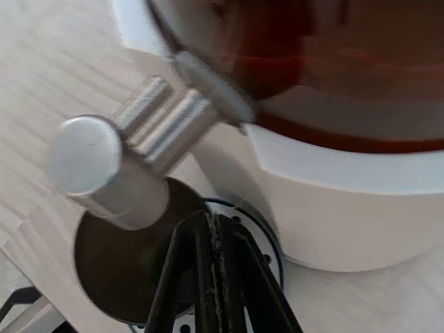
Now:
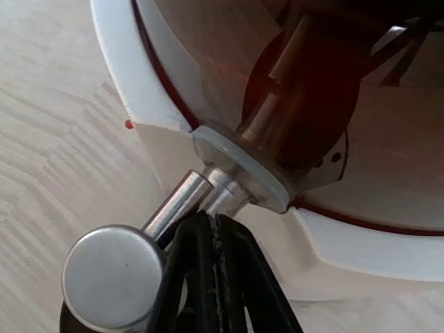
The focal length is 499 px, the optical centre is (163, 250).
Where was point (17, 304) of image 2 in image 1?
[65, 249]
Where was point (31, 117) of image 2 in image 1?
[99, 82]
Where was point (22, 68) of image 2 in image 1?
[96, 38]
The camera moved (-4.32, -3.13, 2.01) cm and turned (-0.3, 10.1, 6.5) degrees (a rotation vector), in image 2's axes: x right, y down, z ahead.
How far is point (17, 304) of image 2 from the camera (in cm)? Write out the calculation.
Same point in image 1: (65, 249)
Lens distortion: small
Without the rotation = (65, 249) rotated by (0.3, -10.1, -6.5) degrees = (-30, 263)
Parallax in x = -30 - 17 = -47 px
Pixels from centre = -30 - 163 = -193 px
Depth = (focal length * move right - pixels from centre * move ahead) / parallax = (499 * (-4.32) - (-193) * 2.01) / (-47) = (-2155.68 - (-387.93)) / (-47) = -1767.75 / (-47) = 37.6 cm
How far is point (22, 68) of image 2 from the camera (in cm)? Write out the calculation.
Same point in image 1: (96, 38)
Lens distortion: small
Without the rotation = (96, 38) rotated by (0.3, -10.1, -6.5) degrees = (-22, 40)
Parallax in x = -22 - 22 = -44 px
Pixels from centre = -22 - 163 = -185 px
Depth = (focal length * move right - pixels from centre * move ahead) / parallax = (499 * (-4.32) - (-185) * 2.01) / (-44) = (-2155.68 - (-371.85)) / (-44) = -1783.83 / (-44) = 40.5 cm
